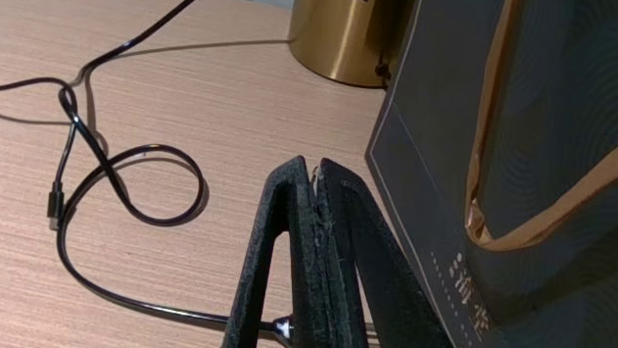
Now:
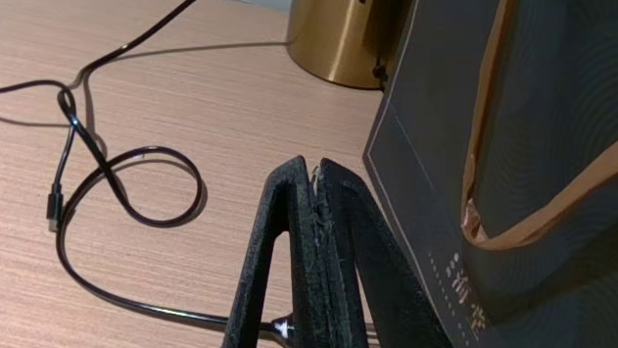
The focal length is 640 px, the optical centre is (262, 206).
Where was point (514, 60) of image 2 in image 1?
[519, 59]
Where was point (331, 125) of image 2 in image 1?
[334, 124]
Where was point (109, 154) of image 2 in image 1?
[110, 152]
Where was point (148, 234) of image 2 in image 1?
[149, 233]
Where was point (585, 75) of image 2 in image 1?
[591, 75]
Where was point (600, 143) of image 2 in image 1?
[606, 143]
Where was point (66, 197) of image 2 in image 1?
[67, 195]
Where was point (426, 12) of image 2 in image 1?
[430, 10]
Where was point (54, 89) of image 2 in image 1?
[55, 87]
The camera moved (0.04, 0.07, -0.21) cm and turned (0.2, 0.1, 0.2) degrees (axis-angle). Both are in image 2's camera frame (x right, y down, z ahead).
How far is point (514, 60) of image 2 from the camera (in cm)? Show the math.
Same point in image 1: (519, 59)
Lens distortion: small
Without the rotation = (519, 59) rotated by (-0.2, -0.1, -0.2) degrees = (517, 61)
Shift in x = 517 - 514 = 3 px, too small to triangulate
Depth by eye ~ 27.2 cm
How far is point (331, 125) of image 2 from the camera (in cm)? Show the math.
Same point in image 1: (334, 124)
Lens distortion: small
Without the rotation = (334, 124) rotated by (-0.2, -0.1, -0.2) degrees = (333, 126)
Shift in x = 333 - 331 = 2 px, too small to triangulate
Depth by eye ~ 47.4 cm
